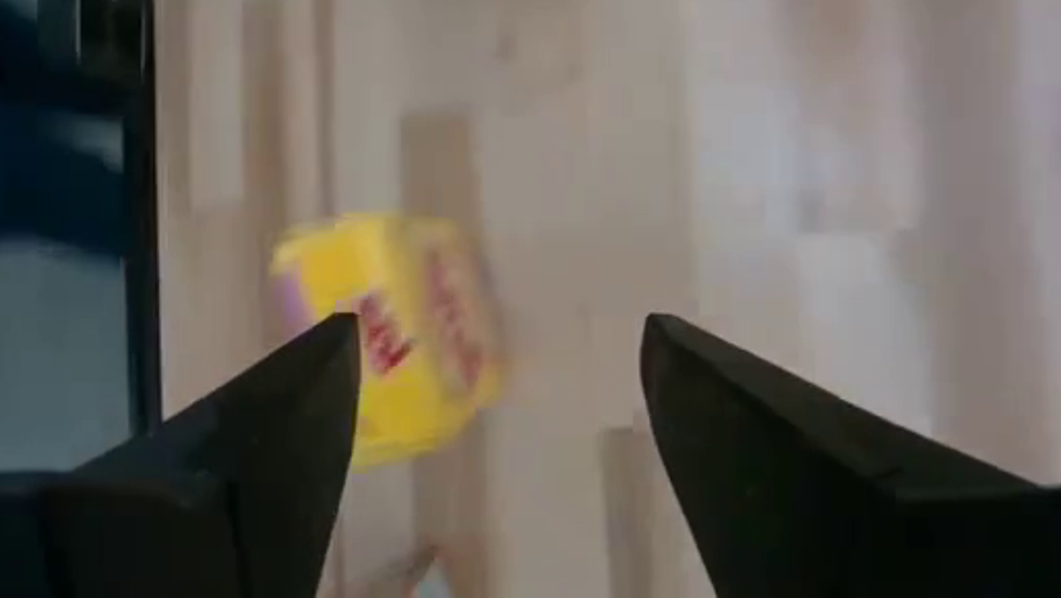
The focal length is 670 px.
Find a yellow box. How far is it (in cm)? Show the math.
Pixel: (385, 267)
Edges: (358, 215), (432, 447)
Size in pixels = sqrt((432 - 358)**2 + (447 - 215)**2) = 244 px
Actual size ~ 7.6 cm
Distance = focal length * actual size / size in pixels = 670 * 7.6 / 244 = 20.9 cm
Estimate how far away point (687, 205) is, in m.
0.291
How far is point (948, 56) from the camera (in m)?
0.266
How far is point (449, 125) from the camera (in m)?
0.322
